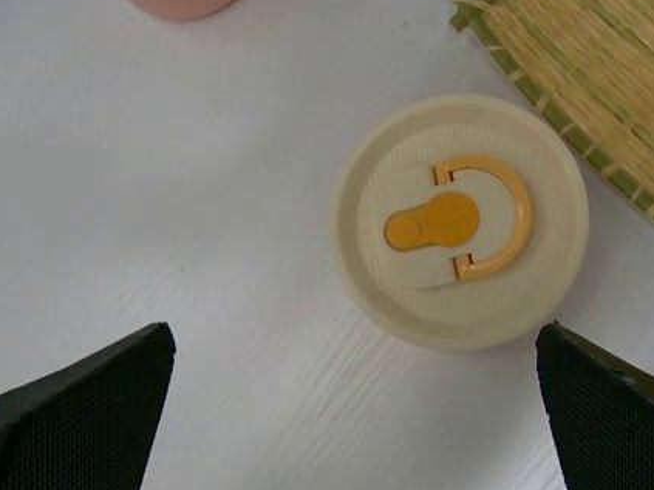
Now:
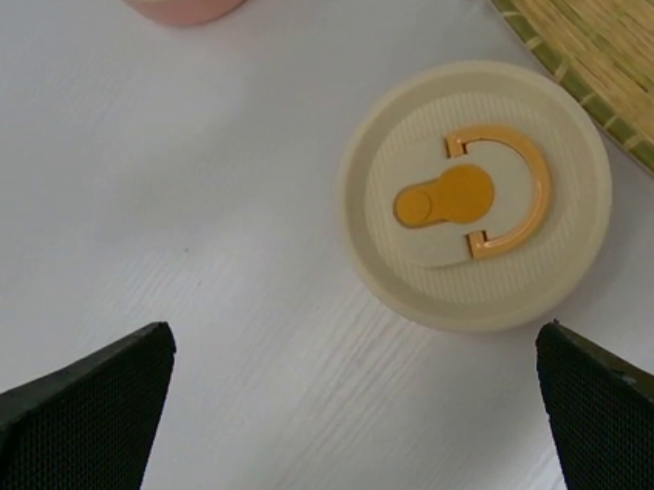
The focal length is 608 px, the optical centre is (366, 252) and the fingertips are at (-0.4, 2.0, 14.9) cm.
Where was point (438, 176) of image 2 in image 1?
[426, 202]
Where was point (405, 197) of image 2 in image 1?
[395, 221]
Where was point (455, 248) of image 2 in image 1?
[442, 270]
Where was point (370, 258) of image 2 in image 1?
[361, 279]
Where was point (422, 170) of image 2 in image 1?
[411, 196]
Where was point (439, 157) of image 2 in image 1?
[427, 184]
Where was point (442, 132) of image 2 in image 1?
[431, 160]
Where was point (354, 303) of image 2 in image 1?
[345, 322]
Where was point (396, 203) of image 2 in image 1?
[387, 227]
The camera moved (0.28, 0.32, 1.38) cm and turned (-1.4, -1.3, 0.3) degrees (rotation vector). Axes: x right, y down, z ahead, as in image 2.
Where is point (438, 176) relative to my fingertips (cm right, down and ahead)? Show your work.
Same point in image 1: (426, 202)
Lens distortion: small
Corrected for the turn = (426, 202) rotated by (1.4, 1.3, -0.3) degrees = (440, 187)
Disparity in y = 187 - 176 = 11 px
Pixels from centre = 187 - 252 = -65 px
Depth = (focal length * move down - pixels from centre * move ahead) / disparity = (608 * 0.32 - (-65) * 1.38) / 11 = (194.56 - (-89.7)) / 11 = 284.26 / 11 = 25.8 cm
Right of the camera = (x - centre x) * depth / focal length = (438 - 366) * 25.8 / 608 = 3.1 cm
Down from the camera = (y - centre y) * depth / focal length = (176 - 252) * 25.8 / 608 = -3.2 cm
Offset = (right, down, depth) - fingertips = (3.1, -3.2, 25.8) - (-0.4, 2.0, 14.9) = (3.5, -5.2, 10.9) cm
If I closed now, would that point be between the fingertips? no
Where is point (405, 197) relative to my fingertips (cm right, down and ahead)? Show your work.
Same point in image 1: (395, 221)
Lens distortion: small
Corrected for the turn = (395, 221) rotated by (1.4, 1.3, -0.3) degrees = (409, 206)
Disparity in y = 206 - 197 = 9 px, too small to triangulate
Estimated depth: about 25.8 cm
Right of the camera = (x - centre x) * depth / focal length = (405 - 366) * 25.8 / 608 = 1.7 cm
Down from the camera = (y - centre y) * depth / focal length = (197 - 252) * 25.8 / 608 = -2.3 cm
Offset = (right, down, depth) - fingertips = (1.7, -2.3, 25.8) - (-0.4, 2.0, 14.9) = (2.1, -4.3, 10.9) cm
If I closed now, would that point be between the fingertips? no
